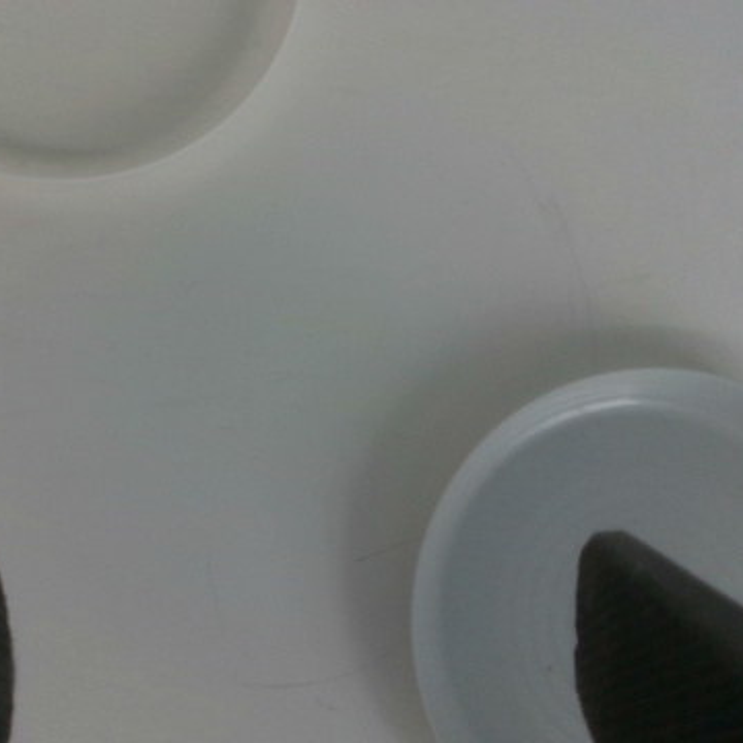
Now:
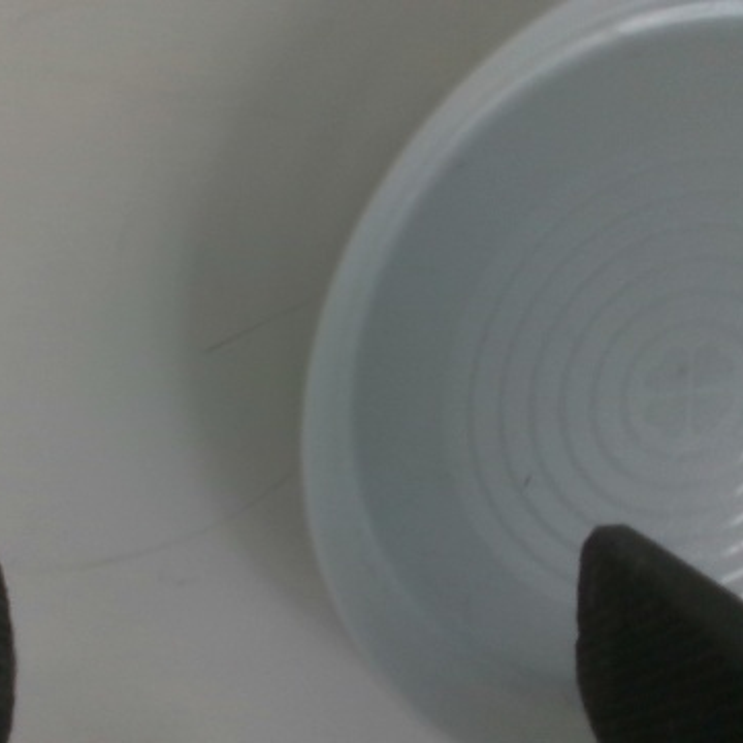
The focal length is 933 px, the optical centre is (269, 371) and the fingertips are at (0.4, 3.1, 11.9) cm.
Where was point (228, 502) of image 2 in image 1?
[364, 657]
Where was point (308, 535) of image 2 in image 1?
[413, 687]
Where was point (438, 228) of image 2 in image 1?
[488, 505]
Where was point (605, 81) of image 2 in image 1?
[578, 433]
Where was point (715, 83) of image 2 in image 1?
[640, 436]
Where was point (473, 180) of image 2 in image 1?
[507, 481]
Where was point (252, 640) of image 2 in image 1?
out of view
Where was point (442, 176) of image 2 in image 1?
[489, 476]
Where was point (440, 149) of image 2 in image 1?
[489, 462]
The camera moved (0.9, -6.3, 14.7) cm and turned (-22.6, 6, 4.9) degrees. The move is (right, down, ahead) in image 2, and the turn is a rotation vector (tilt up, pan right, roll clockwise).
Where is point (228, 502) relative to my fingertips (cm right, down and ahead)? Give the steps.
Match in image 1: (364, 657)
Lens distortion: small
Without the rotation = (364, 657) rotated by (22.6, -6, -4.9) degrees = (271, 275)
Parallax in y = 275 - 502 = -227 px
Pixels from centre = 275 - 371 = -96 px
Depth = (focal length * move down - pixels from centre * move ahead) / parallax = (933 * (-6.3) - (-96) * 14.7) / (-227) = (-5877.9 - (-1411.2)) / (-227) = -4466.7 / (-227) = 19.7 cm
Right of the camera = (x - centre x) * depth / focal length = (228 - 269) * 19.7 / 933 = -0.9 cm
Down from the camera = (y - centre y) * depth / focal length = (502 - 371) * 19.7 / 933 = 2.8 cm
Offset = (right, down, depth) - fingertips = (-0.9, 2.8, 19.7) - (0.4, 3.1, 11.9) = (-1.3, -0.3, 7.8) cm
Would closing now pinch that exact spot? no
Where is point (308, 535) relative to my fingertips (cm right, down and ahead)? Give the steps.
Match in image 1: (413, 687)
Lens distortion: small
Without the rotation = (413, 687) rotated by (22.6, -6, -4.9) degrees = (318, 298)
Parallax in y = 298 - 535 = -237 px
Pixels from centre = 298 - 371 = -73 px
Depth = (focal length * move down - pixels from centre * move ahead) / parallax = (933 * (-6.3) - (-73) * 14.7) / (-237) = (-5877.9 - (-1073.1)) / (-237) = -4804.8 / (-237) = 20.3 cm
Right of the camera = (x - centre x) * depth / focal length = (308 - 269) * 20.3 / 933 = 0.8 cm
Down from the camera = (y - centre y) * depth / focal length = (535 - 371) * 20.3 / 933 = 3.6 cm
Offset = (right, down, depth) - fingertips = (0.8, 3.6, 20.3) - (0.4, 3.1, 11.9) = (0.4, 0.5, 8.4) cm
Would closing now pinch that exact spot? no
